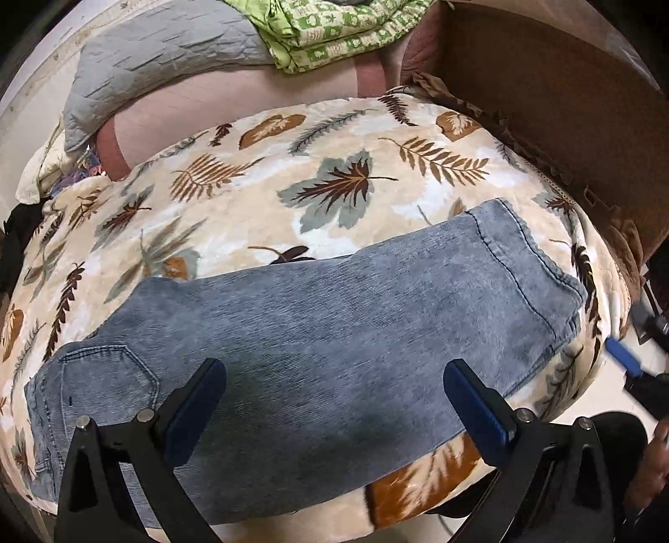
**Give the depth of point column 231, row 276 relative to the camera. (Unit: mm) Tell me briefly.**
The camera is 226 mm from point column 231, row 276.

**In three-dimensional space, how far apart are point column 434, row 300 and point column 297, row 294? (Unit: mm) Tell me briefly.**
~115 mm

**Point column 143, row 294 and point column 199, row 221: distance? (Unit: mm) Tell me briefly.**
Estimated: 128 mm.

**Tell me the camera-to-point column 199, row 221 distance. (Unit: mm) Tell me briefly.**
Roughly 299 mm.

